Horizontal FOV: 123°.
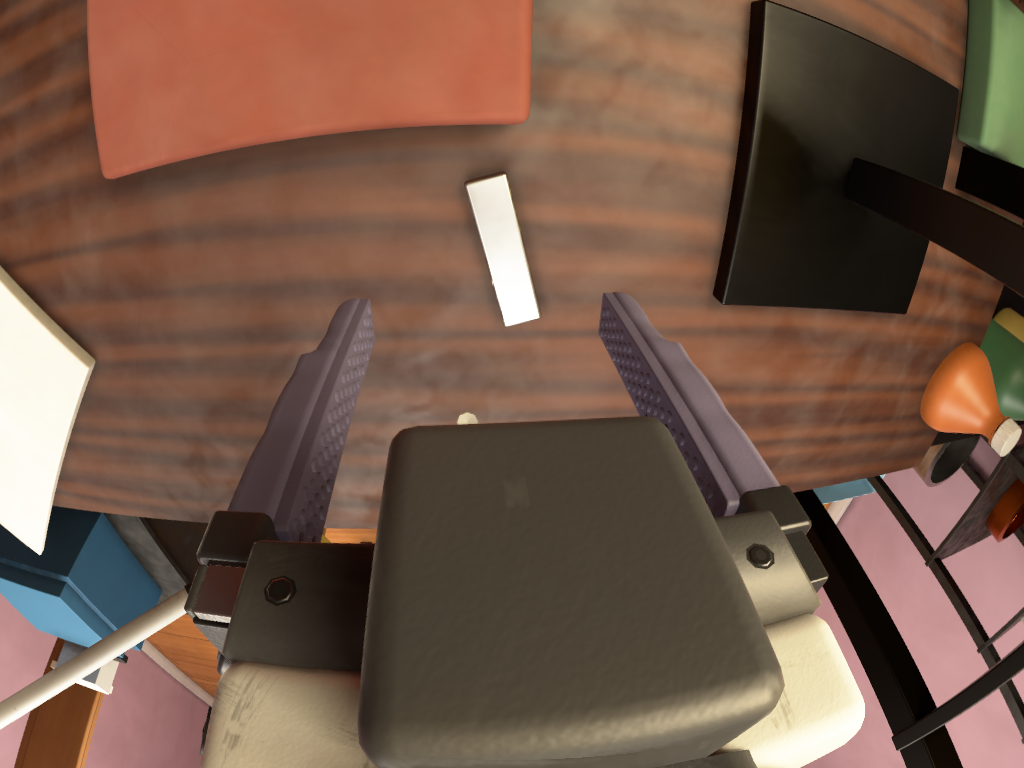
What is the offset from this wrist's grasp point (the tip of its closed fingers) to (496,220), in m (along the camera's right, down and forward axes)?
(0.001, -0.058, 0.066)

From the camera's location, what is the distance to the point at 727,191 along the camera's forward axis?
238 millimetres

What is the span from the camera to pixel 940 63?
0.592 ft

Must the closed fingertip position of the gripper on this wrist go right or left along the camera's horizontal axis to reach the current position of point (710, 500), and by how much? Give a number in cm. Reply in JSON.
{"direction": "right", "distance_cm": 4.9}

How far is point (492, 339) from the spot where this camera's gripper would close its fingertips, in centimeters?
11.3

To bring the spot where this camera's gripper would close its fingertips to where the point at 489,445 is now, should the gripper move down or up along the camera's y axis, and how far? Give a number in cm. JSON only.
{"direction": "down", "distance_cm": 3.0}

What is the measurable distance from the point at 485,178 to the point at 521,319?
0.081 meters

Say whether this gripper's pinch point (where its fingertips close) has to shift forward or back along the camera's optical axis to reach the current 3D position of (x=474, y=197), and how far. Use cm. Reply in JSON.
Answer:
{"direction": "forward", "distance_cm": 5.8}

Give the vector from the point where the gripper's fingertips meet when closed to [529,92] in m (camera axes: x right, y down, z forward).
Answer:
(0.016, -0.099, 0.010)

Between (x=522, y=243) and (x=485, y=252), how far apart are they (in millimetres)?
20

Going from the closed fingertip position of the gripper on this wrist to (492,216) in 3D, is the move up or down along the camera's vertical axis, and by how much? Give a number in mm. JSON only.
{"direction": "up", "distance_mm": 60}

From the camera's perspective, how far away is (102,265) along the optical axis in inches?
8.65

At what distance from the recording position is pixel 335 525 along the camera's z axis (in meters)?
0.362

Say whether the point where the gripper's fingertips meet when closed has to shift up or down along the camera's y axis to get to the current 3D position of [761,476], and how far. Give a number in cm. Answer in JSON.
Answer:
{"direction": "down", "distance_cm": 4.3}

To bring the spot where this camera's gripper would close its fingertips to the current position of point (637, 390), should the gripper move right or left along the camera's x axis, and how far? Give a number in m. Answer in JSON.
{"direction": "right", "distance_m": 0.044}

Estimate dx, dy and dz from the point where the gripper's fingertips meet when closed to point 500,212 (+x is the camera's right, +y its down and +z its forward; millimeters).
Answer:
(3, -62, 63)

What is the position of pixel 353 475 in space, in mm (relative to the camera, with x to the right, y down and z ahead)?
(-116, 67, 332)

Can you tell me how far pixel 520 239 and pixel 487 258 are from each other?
0.065ft

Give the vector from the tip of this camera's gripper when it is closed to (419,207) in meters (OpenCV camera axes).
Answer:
(-0.039, -0.067, 0.065)

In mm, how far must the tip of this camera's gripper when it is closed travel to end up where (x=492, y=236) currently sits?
87
